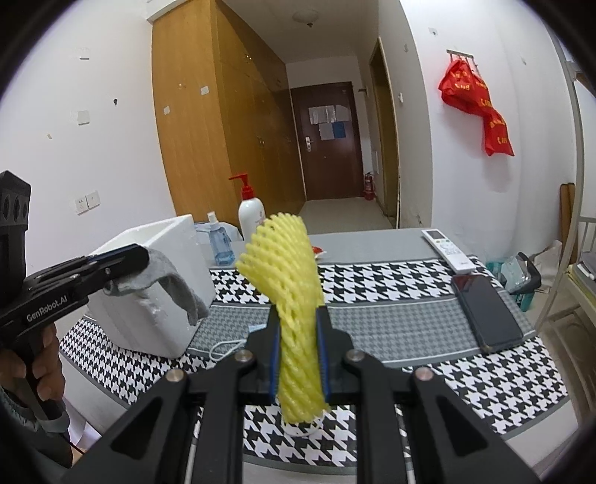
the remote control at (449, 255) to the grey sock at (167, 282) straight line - 1.5ft.
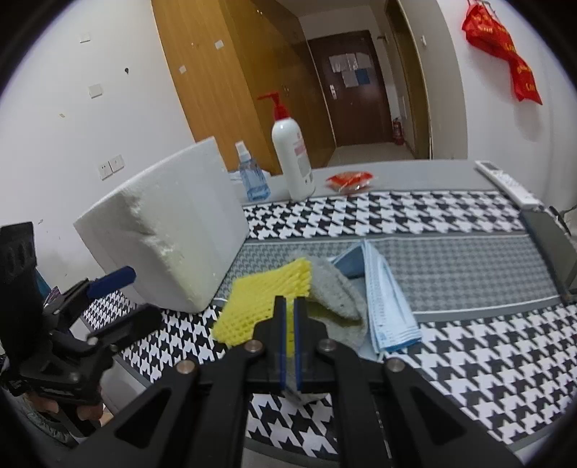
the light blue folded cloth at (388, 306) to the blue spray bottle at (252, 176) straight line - 1.2ft.
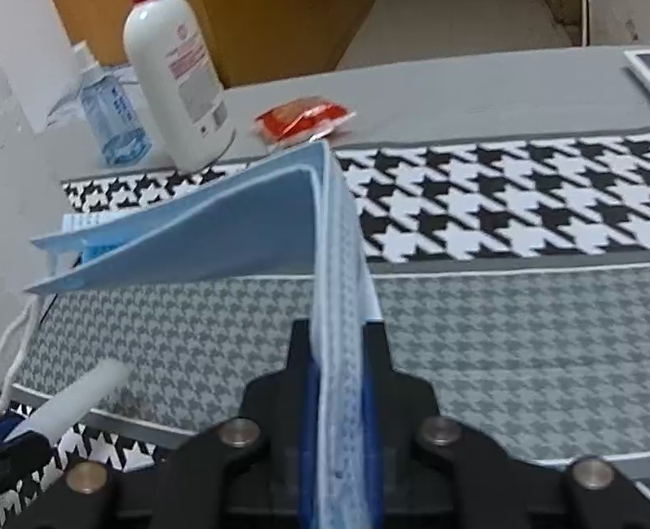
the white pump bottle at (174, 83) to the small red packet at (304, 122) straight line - 0.3ft.
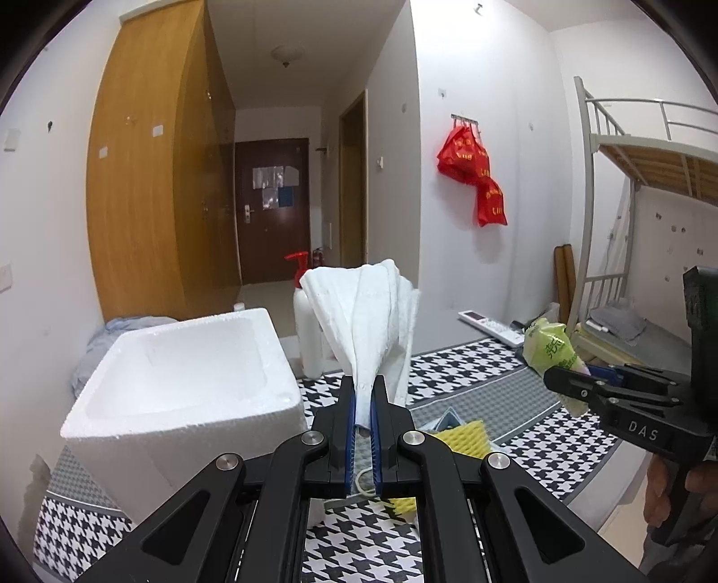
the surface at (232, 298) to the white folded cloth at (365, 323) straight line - 9.8ft.
